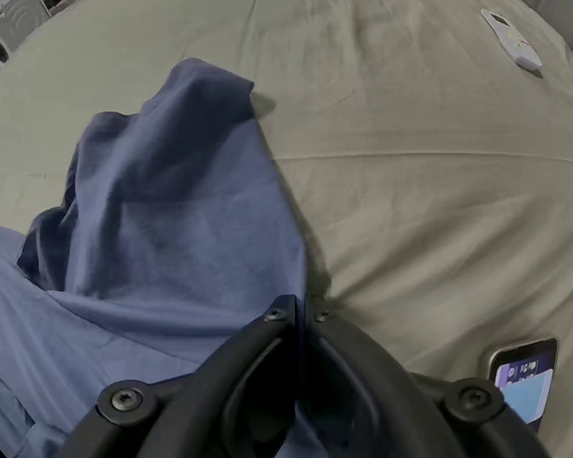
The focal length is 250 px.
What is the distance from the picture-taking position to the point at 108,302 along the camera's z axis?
11.7cm

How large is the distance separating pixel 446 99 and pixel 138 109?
24.0 cm

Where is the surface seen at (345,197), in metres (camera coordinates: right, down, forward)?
(0.031, -0.016, 0.126)

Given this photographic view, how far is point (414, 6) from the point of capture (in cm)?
18.2

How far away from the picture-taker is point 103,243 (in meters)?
0.121

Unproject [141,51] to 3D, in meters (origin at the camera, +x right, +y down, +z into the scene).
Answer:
(-0.159, -0.179, 0.184)

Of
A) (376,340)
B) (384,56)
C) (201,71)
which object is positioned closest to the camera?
(376,340)

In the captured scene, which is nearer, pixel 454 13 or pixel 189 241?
pixel 189 241

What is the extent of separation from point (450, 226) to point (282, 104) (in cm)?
12.7

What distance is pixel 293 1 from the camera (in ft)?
0.627

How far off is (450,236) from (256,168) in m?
0.112

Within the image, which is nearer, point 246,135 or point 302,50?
point 246,135

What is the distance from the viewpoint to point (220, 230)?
0.123m

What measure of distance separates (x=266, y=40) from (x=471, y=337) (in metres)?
0.258

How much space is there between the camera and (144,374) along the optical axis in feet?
0.355

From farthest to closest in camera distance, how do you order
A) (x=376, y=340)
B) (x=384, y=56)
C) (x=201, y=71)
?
(x=384, y=56) → (x=201, y=71) → (x=376, y=340)

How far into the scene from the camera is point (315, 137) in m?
0.137

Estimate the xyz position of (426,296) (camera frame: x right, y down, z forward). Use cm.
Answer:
(6.8, 3.6, 10.7)

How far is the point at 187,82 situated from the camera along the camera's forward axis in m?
0.123

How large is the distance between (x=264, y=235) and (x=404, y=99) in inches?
5.19

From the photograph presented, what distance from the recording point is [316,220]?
0.124 metres

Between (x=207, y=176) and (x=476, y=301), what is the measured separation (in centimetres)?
16.2

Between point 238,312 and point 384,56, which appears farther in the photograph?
point 384,56
